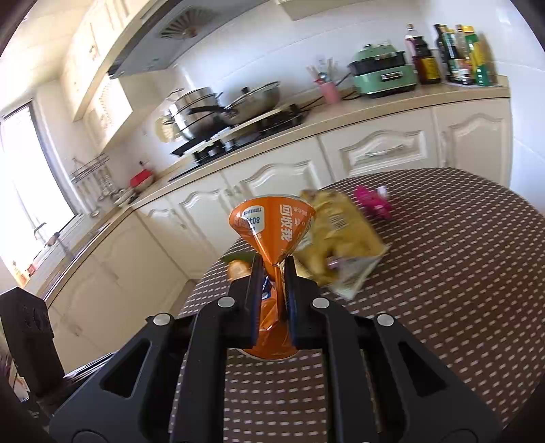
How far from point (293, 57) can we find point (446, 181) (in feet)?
3.505

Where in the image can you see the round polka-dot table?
[460,273]

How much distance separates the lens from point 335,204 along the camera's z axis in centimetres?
26.3

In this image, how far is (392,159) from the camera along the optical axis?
614 millimetres

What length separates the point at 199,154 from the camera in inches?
42.69

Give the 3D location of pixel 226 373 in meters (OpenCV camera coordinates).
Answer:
(-0.050, 0.174, 0.170)

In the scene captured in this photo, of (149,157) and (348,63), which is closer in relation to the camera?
(348,63)

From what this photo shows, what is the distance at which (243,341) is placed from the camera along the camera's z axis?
0.063m

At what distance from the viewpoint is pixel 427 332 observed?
0.408ft

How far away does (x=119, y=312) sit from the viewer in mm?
903

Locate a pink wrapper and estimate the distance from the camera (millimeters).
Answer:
[371, 201], 271 millimeters

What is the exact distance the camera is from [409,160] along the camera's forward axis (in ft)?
1.948

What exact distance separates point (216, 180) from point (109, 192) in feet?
4.550

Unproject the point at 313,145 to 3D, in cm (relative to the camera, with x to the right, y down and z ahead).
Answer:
(13.1, -21.3, 67.0)

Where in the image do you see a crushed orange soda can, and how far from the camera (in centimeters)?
[273, 222], 10.6 centimeters

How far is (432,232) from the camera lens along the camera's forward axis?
8.18 inches

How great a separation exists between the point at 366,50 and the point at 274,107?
1.632ft

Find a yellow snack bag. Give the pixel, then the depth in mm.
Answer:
(341, 235), 234 mm

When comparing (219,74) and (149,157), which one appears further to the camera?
(149,157)

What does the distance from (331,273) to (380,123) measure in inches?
22.09

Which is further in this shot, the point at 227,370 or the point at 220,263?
the point at 220,263
